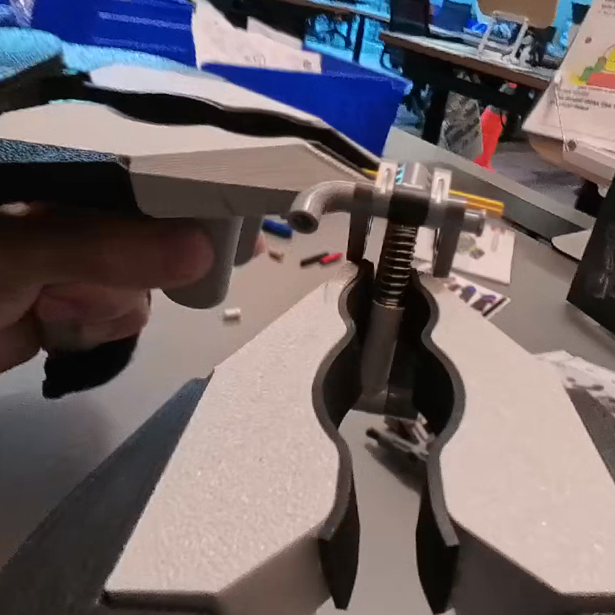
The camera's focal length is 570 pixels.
Estimate the distance that separates pixel column 118, row 202 and pixel column 606, row 11. In cm, please. Reply in plain English.
=> The distance is about 55.9cm.
Find the distance between pixel column 280, row 382 and the camera. In cm, please. Reply in plain English.
=> 9.5cm, roughly.
i need the depth for pixel column 276, row 517
In cm, please. Reply in plain English.
=> It's about 7.2cm away.
